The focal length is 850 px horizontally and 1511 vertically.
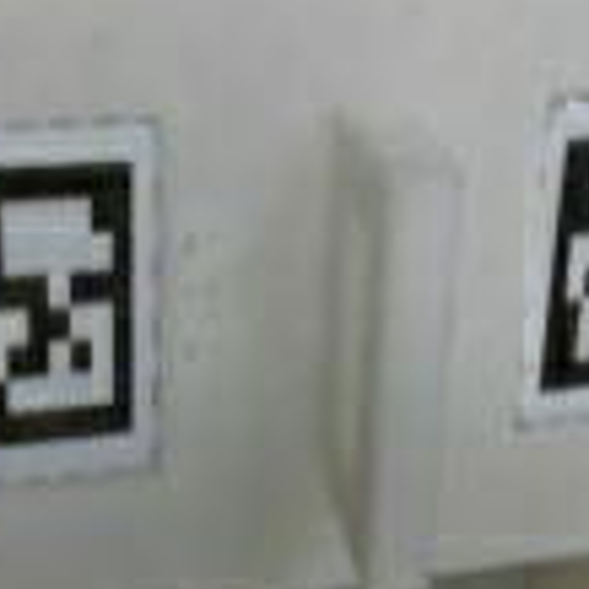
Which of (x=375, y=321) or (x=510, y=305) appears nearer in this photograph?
(x=375, y=321)

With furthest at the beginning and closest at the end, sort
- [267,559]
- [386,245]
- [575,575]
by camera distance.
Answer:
[575,575] > [267,559] > [386,245]

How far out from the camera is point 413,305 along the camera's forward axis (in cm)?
8.9

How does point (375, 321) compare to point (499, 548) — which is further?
point (499, 548)

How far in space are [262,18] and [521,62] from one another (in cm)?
3.3

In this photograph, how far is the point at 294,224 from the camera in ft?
0.339

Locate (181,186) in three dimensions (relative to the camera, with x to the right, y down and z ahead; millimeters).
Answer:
(-13, -7, 98)

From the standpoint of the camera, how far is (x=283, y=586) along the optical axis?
0.113m

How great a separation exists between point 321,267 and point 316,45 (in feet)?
0.050

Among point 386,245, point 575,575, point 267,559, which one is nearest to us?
point 386,245

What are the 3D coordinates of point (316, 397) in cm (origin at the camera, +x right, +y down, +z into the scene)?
(0.3, 0.7, 10.9)

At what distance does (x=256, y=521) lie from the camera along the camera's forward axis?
0.361ft

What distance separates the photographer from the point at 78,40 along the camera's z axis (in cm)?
9.2

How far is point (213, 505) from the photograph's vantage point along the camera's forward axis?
10.8 cm

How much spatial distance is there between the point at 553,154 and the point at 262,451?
42 mm

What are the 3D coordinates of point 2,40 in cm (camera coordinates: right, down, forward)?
(-3.1, -1.5, 9.0)

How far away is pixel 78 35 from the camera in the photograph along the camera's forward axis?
0.301 feet

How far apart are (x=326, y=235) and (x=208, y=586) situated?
0.030 metres

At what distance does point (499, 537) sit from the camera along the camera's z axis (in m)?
0.122

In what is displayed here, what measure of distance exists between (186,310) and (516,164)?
0.139ft

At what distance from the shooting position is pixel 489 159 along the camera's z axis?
109mm
